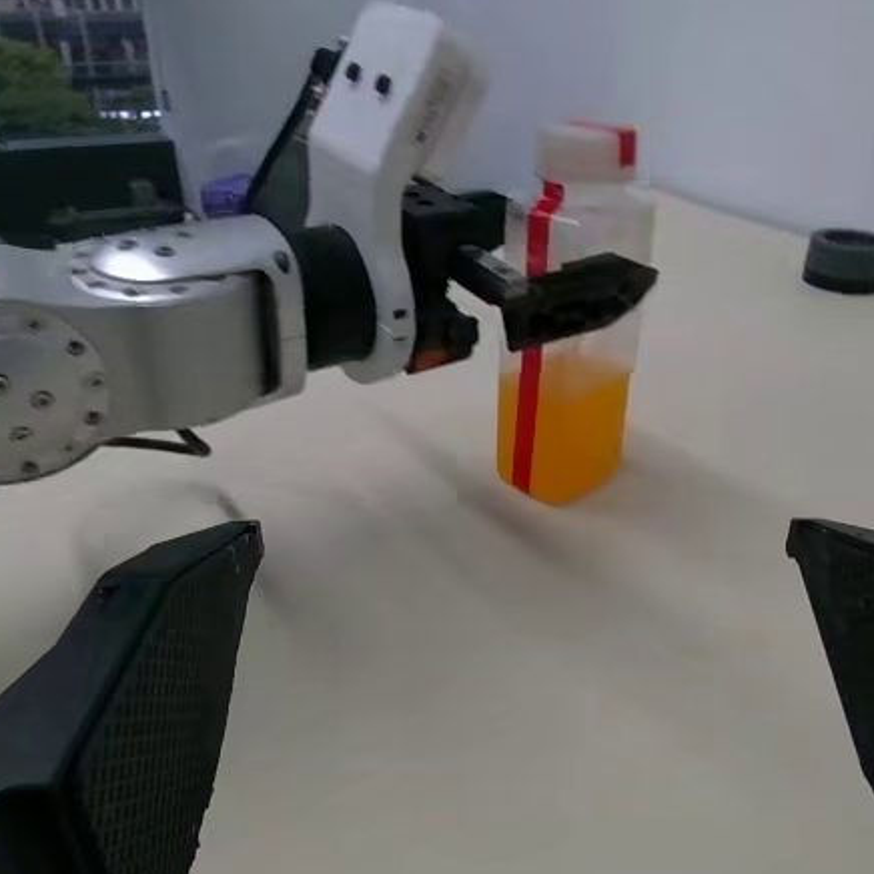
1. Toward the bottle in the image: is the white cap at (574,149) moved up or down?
down
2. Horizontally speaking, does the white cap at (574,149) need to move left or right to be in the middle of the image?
left
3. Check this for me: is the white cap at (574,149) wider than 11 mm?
yes
